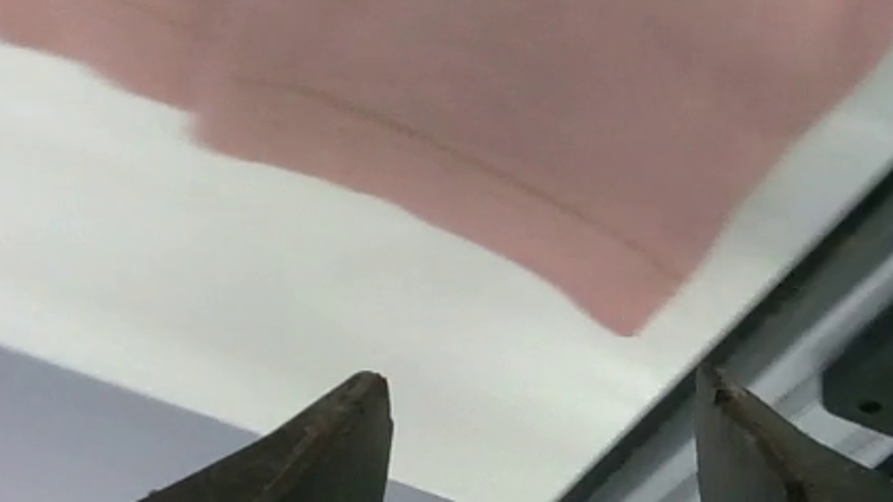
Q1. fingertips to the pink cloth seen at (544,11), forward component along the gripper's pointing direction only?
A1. around 3.0 in

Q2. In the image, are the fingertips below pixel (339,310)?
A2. yes

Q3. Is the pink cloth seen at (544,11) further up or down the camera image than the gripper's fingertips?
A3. up

